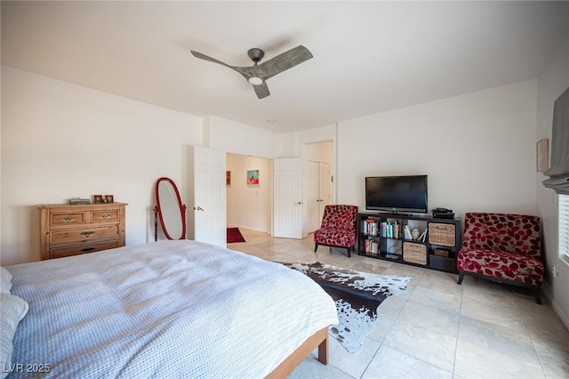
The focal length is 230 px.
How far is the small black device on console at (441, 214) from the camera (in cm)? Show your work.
Endpoints: (431, 212), (454, 214)
True span ≈ 34.6 cm
Apparent span = sqrt((454 - 431)^2 + (214 - 212)^2) = 23 px
Depth = focal length * true span / apparent span = 230 * 34.6 / 23 = 346.0 cm
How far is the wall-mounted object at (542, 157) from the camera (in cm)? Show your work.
Endpoints: (542, 138), (542, 172)
True span ≈ 39.4 cm
Apparent span = 172 - 138 = 34 px
Depth = focal length * true span / apparent span = 230 * 39.4 / 34 = 266.5 cm
